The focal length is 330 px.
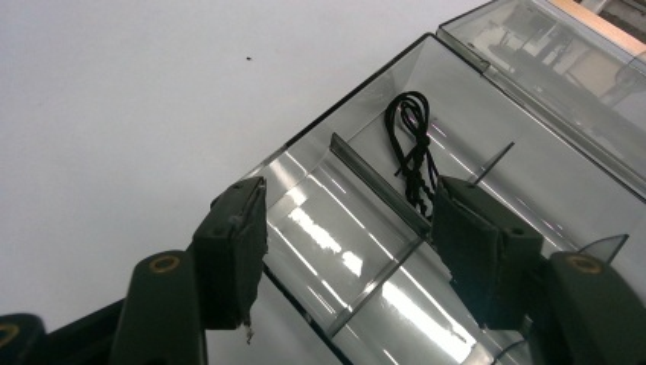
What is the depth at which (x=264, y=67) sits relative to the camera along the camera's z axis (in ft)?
0.623

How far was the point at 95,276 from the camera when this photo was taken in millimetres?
147

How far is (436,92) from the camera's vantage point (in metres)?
0.170

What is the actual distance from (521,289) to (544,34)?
0.209 m

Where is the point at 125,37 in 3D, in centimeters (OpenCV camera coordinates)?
(-11.5, -8.5, 19.1)

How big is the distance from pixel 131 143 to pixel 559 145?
20.3cm

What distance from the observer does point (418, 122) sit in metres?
0.176

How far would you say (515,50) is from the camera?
20.5cm

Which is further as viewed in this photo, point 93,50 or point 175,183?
point 93,50

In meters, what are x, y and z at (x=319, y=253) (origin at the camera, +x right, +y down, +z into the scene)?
(-0.001, 0.033, 0.153)

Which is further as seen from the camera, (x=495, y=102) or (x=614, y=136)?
(x=614, y=136)

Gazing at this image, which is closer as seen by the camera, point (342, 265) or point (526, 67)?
point (342, 265)

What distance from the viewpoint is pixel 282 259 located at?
0.151 metres

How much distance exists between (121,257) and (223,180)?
0.188ft

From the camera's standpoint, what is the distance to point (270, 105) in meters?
0.181

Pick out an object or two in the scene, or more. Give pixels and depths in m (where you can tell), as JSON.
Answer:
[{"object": "small black looped cord", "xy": [412, 145]}, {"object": "box", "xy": [489, 99], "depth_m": 0.151}]

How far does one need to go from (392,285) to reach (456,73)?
102mm

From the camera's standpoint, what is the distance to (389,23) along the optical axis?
0.680 ft
